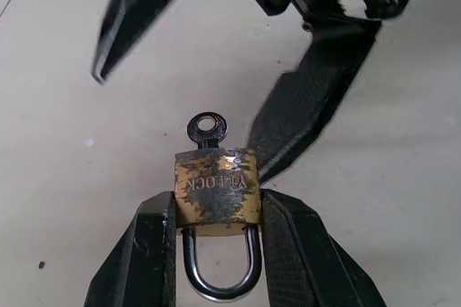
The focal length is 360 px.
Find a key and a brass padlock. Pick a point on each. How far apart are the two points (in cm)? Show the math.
Key: at (206, 131), depth ≈ 10.8 cm
Brass padlock: at (217, 190), depth ≈ 9.2 cm
Offset across the image ≈ 1.7 cm
Depth offset = 10.8 − 9.2 = 1.6 cm
Distance = √(offset across the image² + depth offset²) = √(1.7² + 1.6²) = 2.3 cm
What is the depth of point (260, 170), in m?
0.113
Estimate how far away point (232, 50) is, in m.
0.219
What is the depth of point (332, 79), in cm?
11.5
